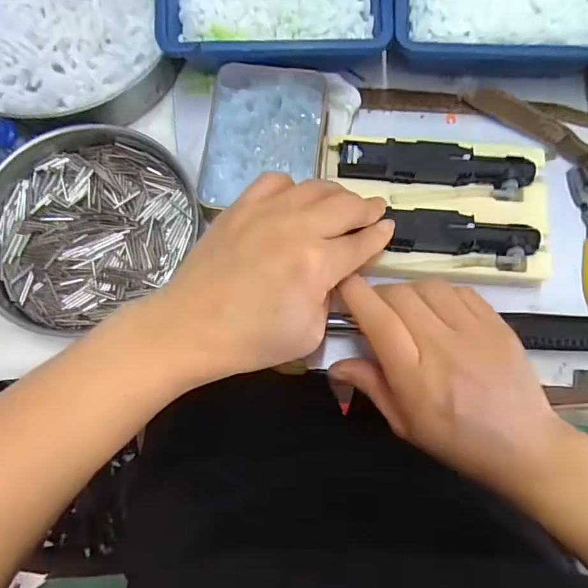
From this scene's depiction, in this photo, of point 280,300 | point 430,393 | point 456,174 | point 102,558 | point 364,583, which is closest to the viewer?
point 280,300

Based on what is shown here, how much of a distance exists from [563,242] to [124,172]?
29.4 cm

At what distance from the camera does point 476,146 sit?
287 millimetres

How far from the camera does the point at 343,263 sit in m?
0.230

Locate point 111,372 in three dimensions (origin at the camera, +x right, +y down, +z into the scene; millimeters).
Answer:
(-80, 35, 203)

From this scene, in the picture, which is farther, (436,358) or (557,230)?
(557,230)

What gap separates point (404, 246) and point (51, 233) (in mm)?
224

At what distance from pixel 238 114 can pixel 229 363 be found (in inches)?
7.26

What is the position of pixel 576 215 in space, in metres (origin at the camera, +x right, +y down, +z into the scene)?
(0.187, -0.052, 0.306)

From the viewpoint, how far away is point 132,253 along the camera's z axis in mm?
292

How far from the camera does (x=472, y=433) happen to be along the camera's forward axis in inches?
8.99

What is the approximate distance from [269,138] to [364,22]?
0.305ft

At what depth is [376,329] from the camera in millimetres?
235

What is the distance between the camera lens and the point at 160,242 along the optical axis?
292 millimetres

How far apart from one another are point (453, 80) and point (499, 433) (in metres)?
0.245

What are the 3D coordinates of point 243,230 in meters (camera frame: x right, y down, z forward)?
(-0.024, -0.030, 0.219)

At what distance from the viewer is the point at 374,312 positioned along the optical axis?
237mm

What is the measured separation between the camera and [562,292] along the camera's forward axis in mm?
298

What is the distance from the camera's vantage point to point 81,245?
0.296 m

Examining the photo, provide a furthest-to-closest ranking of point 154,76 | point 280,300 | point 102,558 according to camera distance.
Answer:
point 102,558 → point 154,76 → point 280,300

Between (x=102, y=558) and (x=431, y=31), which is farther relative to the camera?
(x=102, y=558)

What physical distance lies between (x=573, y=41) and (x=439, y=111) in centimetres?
8.4

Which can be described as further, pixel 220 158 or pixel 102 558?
pixel 102 558
